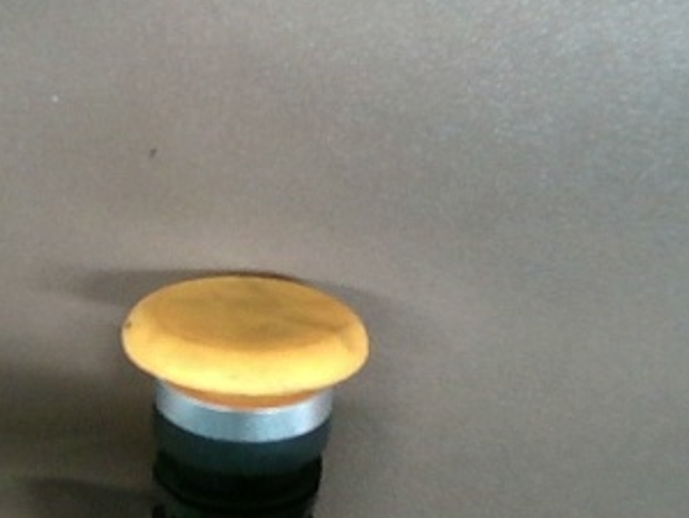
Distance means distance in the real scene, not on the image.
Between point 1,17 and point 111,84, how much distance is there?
20 mm

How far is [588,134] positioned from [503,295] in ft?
0.105

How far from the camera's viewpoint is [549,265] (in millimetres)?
168

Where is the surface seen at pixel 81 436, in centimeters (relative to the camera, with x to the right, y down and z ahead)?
(-4.9, 3.3, 16.2)

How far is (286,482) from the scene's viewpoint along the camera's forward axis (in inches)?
5.52

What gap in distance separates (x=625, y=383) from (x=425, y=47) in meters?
0.077

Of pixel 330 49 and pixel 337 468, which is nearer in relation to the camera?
pixel 330 49

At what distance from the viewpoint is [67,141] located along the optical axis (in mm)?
145

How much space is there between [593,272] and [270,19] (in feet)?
0.246

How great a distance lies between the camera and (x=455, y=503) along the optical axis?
0.181 meters

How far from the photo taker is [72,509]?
0.545 feet

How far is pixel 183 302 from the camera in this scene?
144 mm

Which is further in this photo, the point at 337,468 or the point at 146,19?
the point at 337,468

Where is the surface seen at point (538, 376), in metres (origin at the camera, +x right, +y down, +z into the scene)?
(0.036, 0.022, 0.175)

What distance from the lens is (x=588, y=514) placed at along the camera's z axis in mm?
187

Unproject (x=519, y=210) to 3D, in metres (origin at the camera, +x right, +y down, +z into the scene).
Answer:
(0.031, -0.009, 0.163)

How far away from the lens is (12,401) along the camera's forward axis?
157 millimetres

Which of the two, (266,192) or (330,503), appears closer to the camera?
(266,192)

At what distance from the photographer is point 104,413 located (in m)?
0.161

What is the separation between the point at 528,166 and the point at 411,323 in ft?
0.114

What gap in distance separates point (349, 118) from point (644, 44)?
0.169 ft
